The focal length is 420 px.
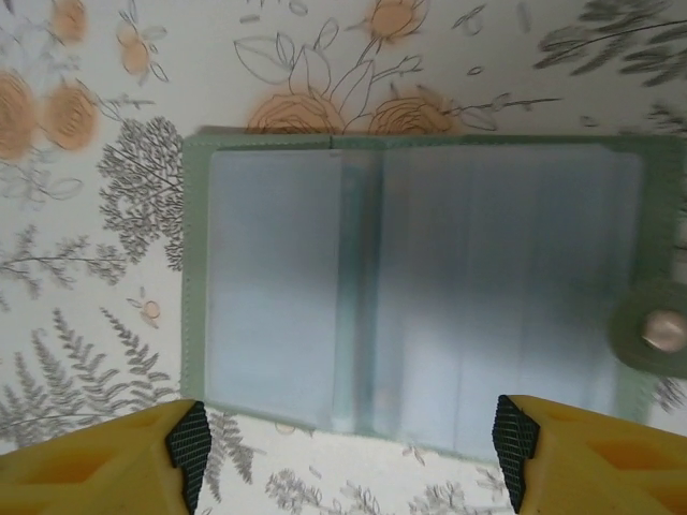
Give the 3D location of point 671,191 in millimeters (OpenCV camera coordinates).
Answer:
(90, -18, 115)

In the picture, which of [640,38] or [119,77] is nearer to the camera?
[640,38]

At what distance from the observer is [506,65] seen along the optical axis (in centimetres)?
12.5

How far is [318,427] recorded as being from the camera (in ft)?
0.482

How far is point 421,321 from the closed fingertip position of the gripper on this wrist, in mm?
47

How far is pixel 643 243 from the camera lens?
11.7 centimetres

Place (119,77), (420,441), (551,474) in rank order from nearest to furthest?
(551,474) < (420,441) < (119,77)

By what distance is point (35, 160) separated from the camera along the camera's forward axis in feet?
0.616

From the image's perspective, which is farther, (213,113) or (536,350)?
(213,113)

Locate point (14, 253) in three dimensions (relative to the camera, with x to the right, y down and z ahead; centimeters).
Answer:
(-15.9, -0.2, 19.8)

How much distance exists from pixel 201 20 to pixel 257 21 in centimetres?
2.4

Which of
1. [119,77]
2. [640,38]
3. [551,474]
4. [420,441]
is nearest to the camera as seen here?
[551,474]

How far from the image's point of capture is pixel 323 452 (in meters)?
0.158

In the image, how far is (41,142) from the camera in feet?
0.608

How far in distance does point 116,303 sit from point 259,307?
0.077m

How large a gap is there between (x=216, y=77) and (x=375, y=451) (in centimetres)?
14.9

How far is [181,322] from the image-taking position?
0.163 meters

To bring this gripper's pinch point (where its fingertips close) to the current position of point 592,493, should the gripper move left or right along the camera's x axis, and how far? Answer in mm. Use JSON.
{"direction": "right", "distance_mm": 34}

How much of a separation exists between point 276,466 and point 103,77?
0.173m

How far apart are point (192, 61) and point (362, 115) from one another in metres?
0.071

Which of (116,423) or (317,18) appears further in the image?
(317,18)

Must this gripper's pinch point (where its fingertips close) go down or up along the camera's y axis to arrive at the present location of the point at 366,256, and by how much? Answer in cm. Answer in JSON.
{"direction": "up", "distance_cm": 3.6}

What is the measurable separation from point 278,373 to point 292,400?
11 millimetres

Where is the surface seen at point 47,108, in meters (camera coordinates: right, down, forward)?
(-0.132, -0.065, 0.182)

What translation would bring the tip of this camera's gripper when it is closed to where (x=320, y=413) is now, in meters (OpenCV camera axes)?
(-0.010, 0.019, 0.052)

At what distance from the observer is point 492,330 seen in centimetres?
12.6

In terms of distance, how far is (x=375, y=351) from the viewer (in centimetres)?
13.7
